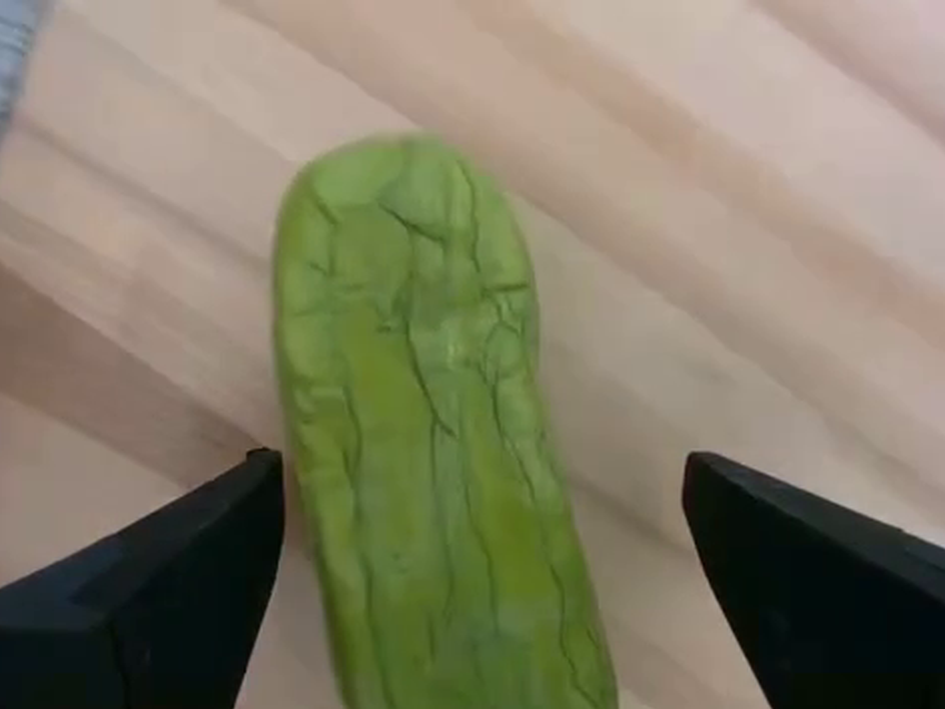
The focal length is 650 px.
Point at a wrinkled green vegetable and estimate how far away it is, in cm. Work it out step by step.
Location: (459, 597)
Edge pixels: (297, 468), (543, 418)
Size in the image = sqrt((543 - 297)**2 + (468 - 418)**2) = 251 px
Actual size ~ 3.8 cm
Depth = focal length * actual size / size in the image = 650 * 3.8 / 251 = 9.8 cm
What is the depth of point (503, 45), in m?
0.115
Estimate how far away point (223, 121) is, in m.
0.117
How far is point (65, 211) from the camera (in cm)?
11.9
